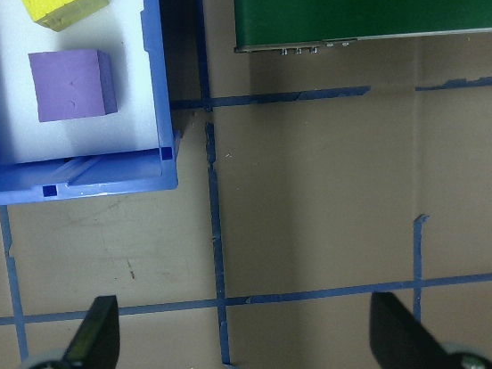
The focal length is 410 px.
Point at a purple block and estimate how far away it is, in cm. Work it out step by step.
Position in the image: (73, 79)
Endpoints: (35, 88), (111, 79)
Size in pixels = √((111 − 35)² + (88 − 79)²) = 77 px
Physical size ≈ 6.8 cm
Depth = focal length × physical size / size in pixels = 410 × 6.8 / 77 = 36.2 cm
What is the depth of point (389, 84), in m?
0.46
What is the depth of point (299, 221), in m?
0.48
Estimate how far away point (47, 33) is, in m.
0.41
